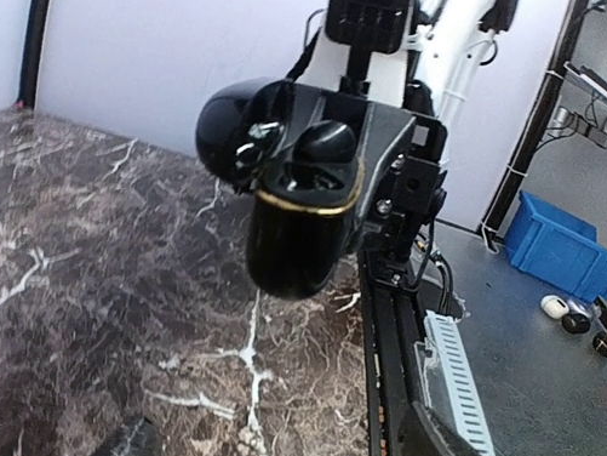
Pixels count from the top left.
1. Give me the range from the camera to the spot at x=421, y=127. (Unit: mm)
Measured from the camera, the spot at x=421, y=127 is 196 mm away.
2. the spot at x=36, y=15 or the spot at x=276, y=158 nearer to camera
Comparing how far the spot at x=36, y=15 and the spot at x=276, y=158 are from the camera, the nearer is the spot at x=276, y=158.
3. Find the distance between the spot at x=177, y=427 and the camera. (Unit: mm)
The distance from the camera to the spot at x=177, y=427 is 263 mm.
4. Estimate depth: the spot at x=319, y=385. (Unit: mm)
The range from the camera to the spot at x=319, y=385 is 346 mm.
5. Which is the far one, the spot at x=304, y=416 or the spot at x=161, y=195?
Out of the spot at x=304, y=416 and the spot at x=161, y=195, the one further from the camera is the spot at x=161, y=195.
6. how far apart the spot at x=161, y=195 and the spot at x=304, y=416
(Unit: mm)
The spot at x=161, y=195 and the spot at x=304, y=416 sit about 367 mm from each other.
